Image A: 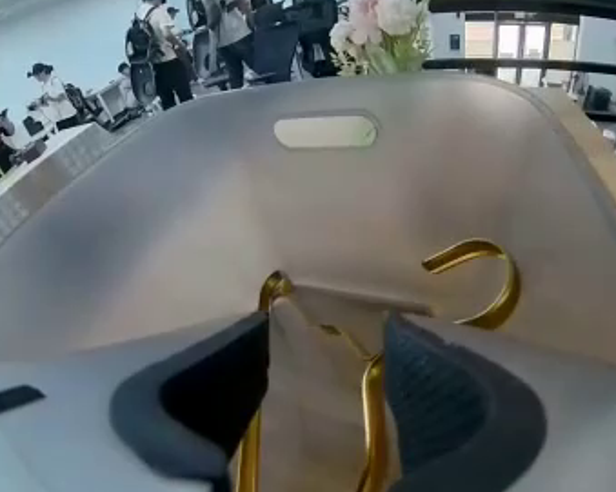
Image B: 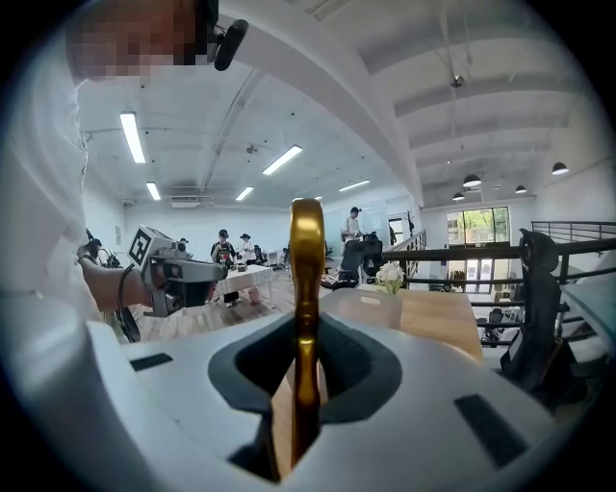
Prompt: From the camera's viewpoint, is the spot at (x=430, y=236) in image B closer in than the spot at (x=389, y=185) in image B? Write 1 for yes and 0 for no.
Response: 0

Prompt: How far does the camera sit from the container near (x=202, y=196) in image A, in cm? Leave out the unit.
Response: 22.9

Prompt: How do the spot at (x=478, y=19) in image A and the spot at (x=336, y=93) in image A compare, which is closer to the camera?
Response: spot at (x=336, y=93) in image A

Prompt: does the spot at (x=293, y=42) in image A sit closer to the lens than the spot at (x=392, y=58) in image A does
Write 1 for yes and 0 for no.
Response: 0

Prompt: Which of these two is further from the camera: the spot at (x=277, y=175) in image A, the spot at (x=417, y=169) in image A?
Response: spot at (x=277, y=175) in image A

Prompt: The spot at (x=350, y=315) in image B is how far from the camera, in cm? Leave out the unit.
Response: 53.3

